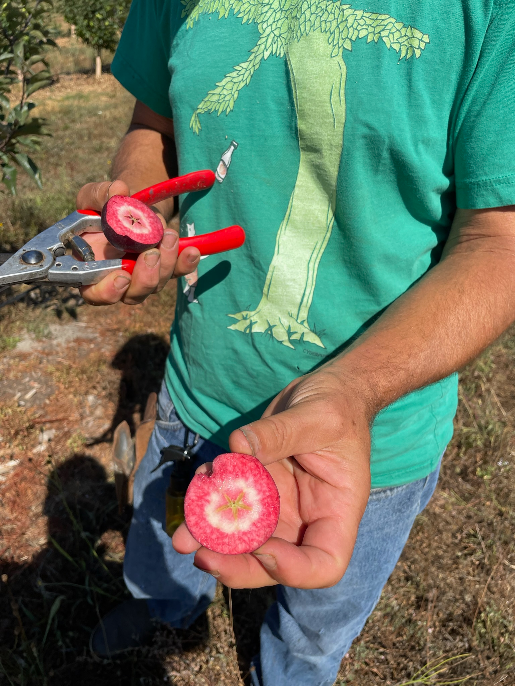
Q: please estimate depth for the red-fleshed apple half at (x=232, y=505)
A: Around 17.2 in.
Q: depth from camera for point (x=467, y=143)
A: Estimated at 17.0 in.
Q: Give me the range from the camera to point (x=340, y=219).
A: I'd say 18.8 in.
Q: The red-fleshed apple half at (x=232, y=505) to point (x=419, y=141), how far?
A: My estimate is 10.2 in.
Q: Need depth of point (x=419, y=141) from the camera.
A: Depth: 17.5 in.
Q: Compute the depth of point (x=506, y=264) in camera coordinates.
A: Point (x=506, y=264) sits about 17.5 in away.
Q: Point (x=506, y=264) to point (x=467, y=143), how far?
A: Roughly 3.1 in.
